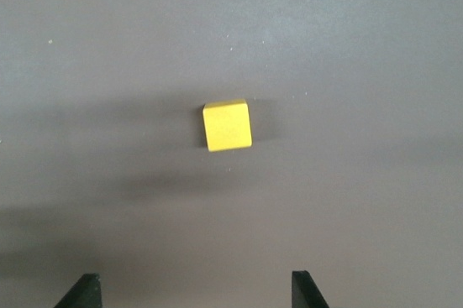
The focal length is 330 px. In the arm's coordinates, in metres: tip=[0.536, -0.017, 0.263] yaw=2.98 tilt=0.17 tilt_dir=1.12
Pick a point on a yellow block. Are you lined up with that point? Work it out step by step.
Yellow block: at (226, 118)
Spot straight below the gripper: (217, 148)
Error right in the picture ≈ 0.012 m
Error up in the picture ≈ 0.045 m
Picture right, in the arm's axes = (cos(yaw), sin(yaw)) = (cos(2.98), sin(2.98)) = (-0.987, 0.161)
Picture up, in the arm's axes = (-sin(yaw), cos(yaw)) = (-0.161, -0.987)
Move = error right * picture right + error up * picture up = 0.012 * (-0.987, 0.161) + 0.045 * (-0.161, -0.987) = (-0.019, -0.042) m
Goal = tip + move = (0.536, -0.017) + (-0.019, -0.042) = (0.517, -0.059) m
Distance to move = sqrt((-0.019)^2 + (-0.042)^2) = 0.046 m
Lined up (within 0.02 m)? 0.046 >= 0.02, so no
